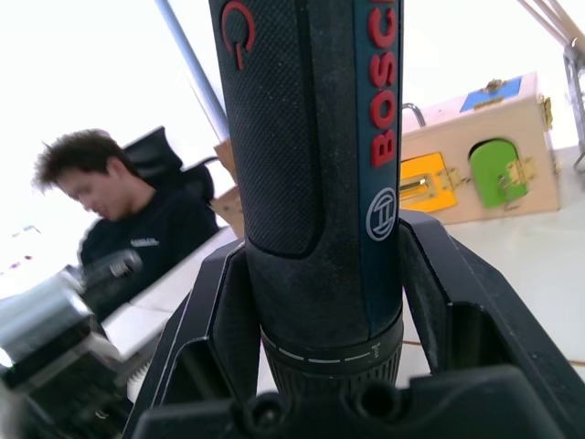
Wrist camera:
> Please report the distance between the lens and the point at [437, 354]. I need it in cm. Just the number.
6.6
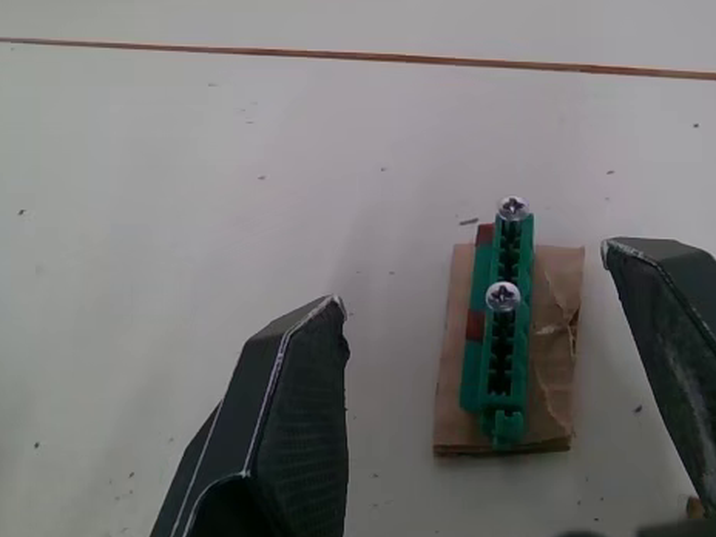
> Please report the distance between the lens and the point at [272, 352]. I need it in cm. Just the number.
7.9
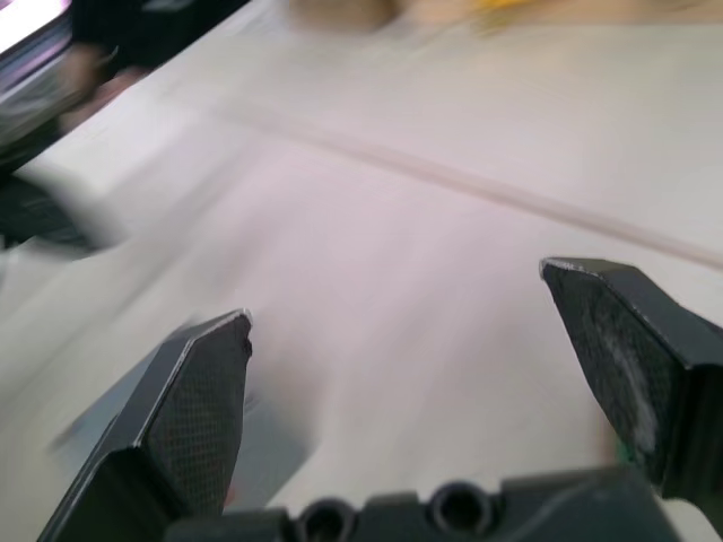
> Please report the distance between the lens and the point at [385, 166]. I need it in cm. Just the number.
28.6
